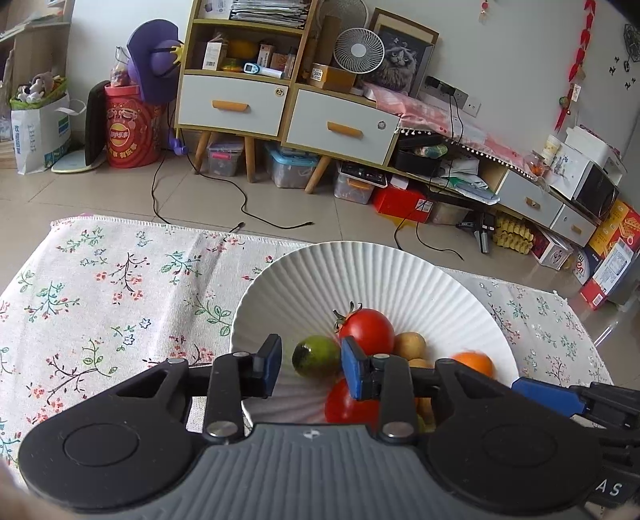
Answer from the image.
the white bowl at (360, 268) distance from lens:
0.249 metres
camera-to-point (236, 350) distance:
0.157 metres
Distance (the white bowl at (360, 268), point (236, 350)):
0.132 metres
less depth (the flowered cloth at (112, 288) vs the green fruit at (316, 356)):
the green fruit
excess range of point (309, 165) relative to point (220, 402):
0.997 metres
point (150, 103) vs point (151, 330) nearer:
point (151, 330)
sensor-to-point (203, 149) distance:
0.997 metres
